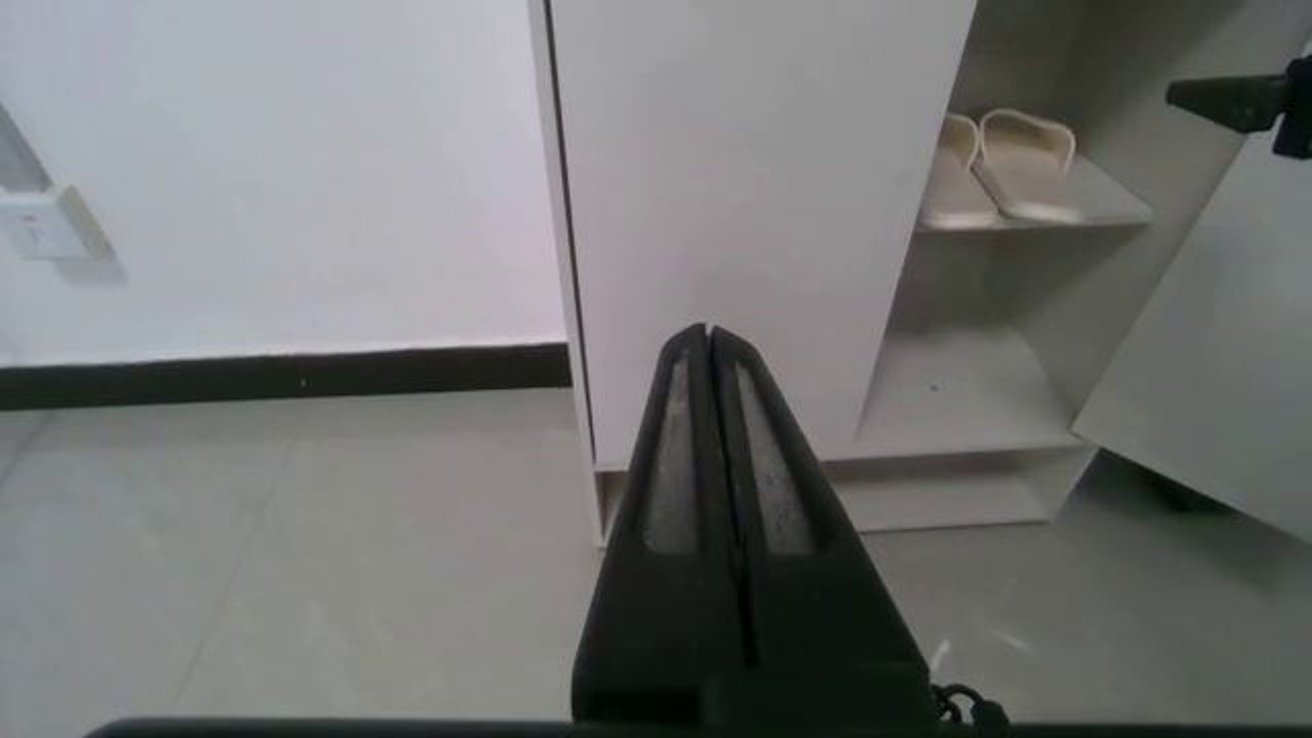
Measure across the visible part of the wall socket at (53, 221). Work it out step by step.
Actual size ≈ 6.7 cm
Endpoints: (51, 190), (56, 260)
Size in the image = √((56 - 51)² + (260 - 190)²) = 70 px
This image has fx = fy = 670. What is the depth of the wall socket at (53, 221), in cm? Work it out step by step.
Depth = focal length · actual size / size in the image = 670 · 6.7 / 70 = 64.1 cm
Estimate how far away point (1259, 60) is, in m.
0.397
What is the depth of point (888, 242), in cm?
43.3
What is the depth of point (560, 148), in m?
0.376
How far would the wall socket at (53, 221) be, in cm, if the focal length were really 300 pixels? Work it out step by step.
Depth = focal length · actual size / size in the image = 300 · 6.7 / 70 = 28.7 cm
